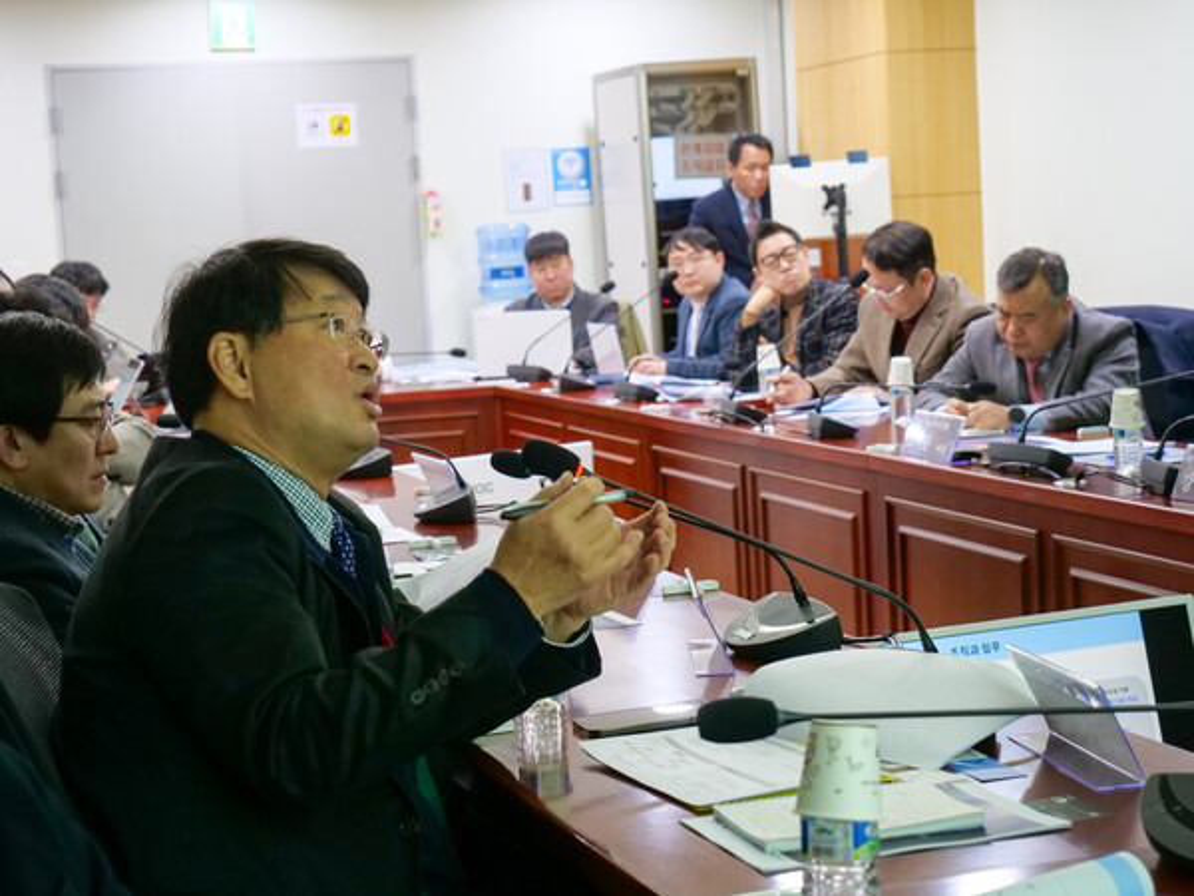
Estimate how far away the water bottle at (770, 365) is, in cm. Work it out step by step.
Opposite edges: (762, 343), (767, 392)
Physical size across the line of sight ≈ 15.0 cm
Apparent size = sqrt((767 - 762)^2 + (392 - 343)^2) = 49 px
Focal length ≈ 2200 px
Depth = focal length * physical size / apparent size = 2200 * 15.0 / 49 = 673.5 cm
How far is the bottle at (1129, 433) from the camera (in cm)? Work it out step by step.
Opposite edges: (1127, 387), (1127, 478)
Physical size across the line of sight ≈ 19.2 cm
Apparent size = 478 - 387 = 91 px
Depth = focal length * physical size / apparent size = 2200 * 19.2 / 91 = 464.2 cm
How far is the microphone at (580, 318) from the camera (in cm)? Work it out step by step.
Opposite edges: (508, 304), (594, 371)
Physical size across the line of sight ≈ 40.1 cm
Apparent size = sqrt((594 - 508)^2 + (371 - 304)^2) = 109 px
Depth = focal length * physical size / apparent size = 2200 * 40.1 / 109 = 809.4 cm
